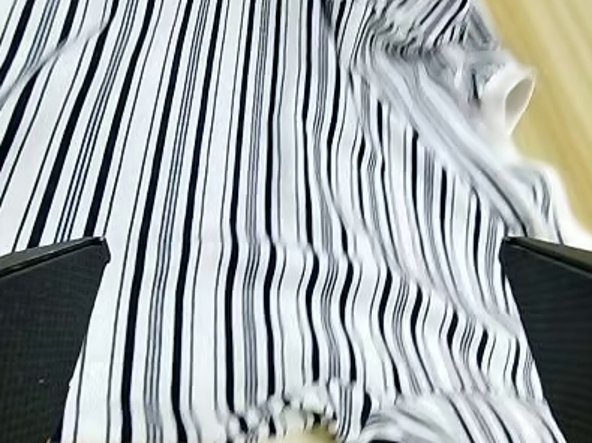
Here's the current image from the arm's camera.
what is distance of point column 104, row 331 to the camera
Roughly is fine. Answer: approximately 7 inches
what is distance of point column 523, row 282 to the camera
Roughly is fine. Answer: approximately 4 inches
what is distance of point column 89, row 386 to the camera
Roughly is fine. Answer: approximately 6 inches
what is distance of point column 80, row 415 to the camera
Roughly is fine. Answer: approximately 6 inches
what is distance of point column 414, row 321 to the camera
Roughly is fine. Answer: approximately 9 inches
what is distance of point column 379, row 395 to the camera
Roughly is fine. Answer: approximately 8 inches
